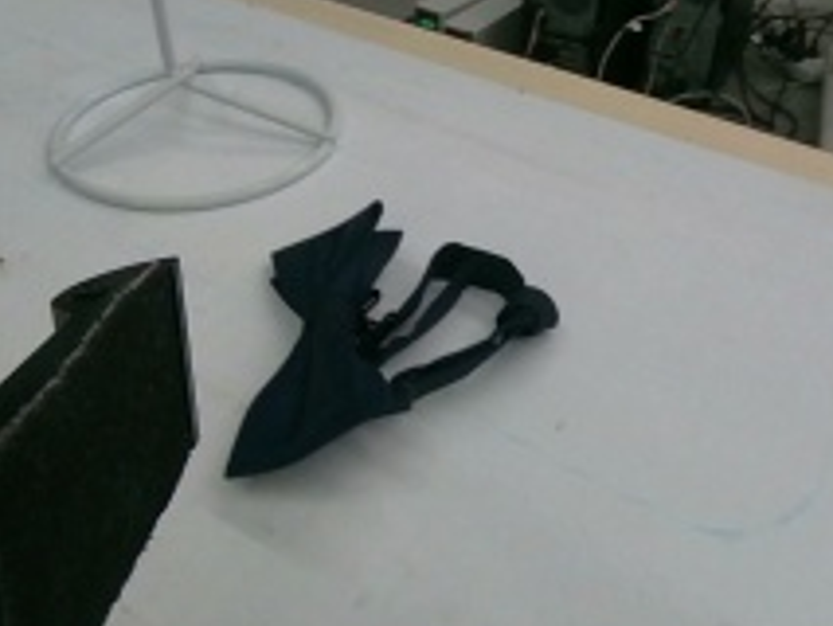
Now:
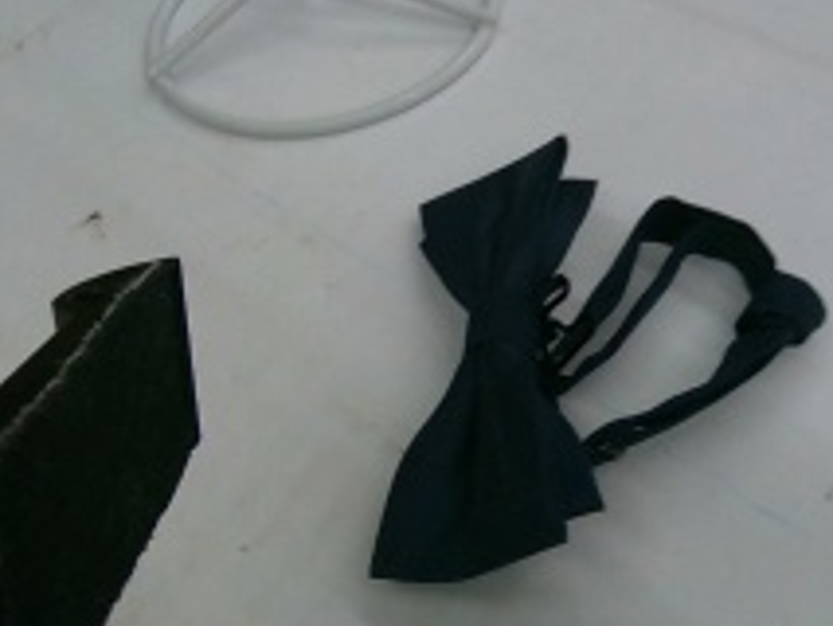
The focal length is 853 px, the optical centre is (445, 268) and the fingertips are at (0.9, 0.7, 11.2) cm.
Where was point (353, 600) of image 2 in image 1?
[209, 503]
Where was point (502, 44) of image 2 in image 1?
[338, 156]
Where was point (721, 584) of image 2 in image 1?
[482, 481]
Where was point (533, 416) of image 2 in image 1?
[349, 356]
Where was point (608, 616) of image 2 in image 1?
[400, 503]
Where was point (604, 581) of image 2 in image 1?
[399, 483]
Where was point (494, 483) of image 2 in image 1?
[320, 396]
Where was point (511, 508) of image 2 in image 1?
[331, 408]
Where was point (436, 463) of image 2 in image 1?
[277, 400]
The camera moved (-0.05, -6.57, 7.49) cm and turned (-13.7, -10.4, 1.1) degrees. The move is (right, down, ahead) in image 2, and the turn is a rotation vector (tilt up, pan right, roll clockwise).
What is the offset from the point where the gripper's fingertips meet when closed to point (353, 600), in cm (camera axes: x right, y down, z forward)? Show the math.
Match in image 1: (209, 503)
Lens distortion: small
Without the rotation = (209, 503) rotated by (13.7, 10.4, -1.1) degrees = (378, 292)
Disparity in y = 292 - 600 = -308 px
Pixels from centre = 292 - 268 = 24 px
Depth = (focal length × move down - pixels from centre × move ahead) / disparity = (853 × (-6.57) - 24 × 7.49) / (-308) = (-5604.21 - 179.76) / (-308) = -5783.97 / (-308) = 18.8 cm
Right of the camera = (x - centre x) × depth / focal length = (353 - 445) × 18.8 / 853 = -2.0 cm
Down from the camera = (y - centre y) × depth / focal length = (600 - 268) × 18.8 / 853 = 7.3 cm
From the fingertips = (right, down, depth) - fingertips = (-2.0, 7.3, 18.8) - (0.9, 0.7, 11.2) = (-2.9, 6.6, 7.6) cm
Would closing now pinch that exact spot? no
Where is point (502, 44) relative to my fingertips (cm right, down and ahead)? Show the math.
Match in image 1: (338, 156)
Lens distortion: small
Without the rotation = (338, 156) rotated by (13.7, 10.4, -1.1) degrees = (488, -61)
Disparity in y = -61 - 44 = -105 px
Pixels from centre = -61 - 268 = -329 px
Depth = (focal length × move down - pixels from centre × move ahead) / disparity = (853 × (-6.57) - (-329) × 7.49) / (-105) = (-5604.21 - (-2464.21)) / (-105) = -3140 / (-105) = 29.9 cm
Right of the camera = (x - centre x) × depth / focal length = (502 - 445) × 29.9 / 853 = 2.0 cm
Down from the camera = (y - centre y) × depth / focal length = (44 - 268) × 29.9 / 853 = -7.9 cm
From the fingertips = (right, down, depth) - fingertips = (2.0, -7.9, 29.9) - (0.9, 0.7, 11.2) = (1.1, -8.6, 18.7) cm
Would closing now pinch that exact spot? no
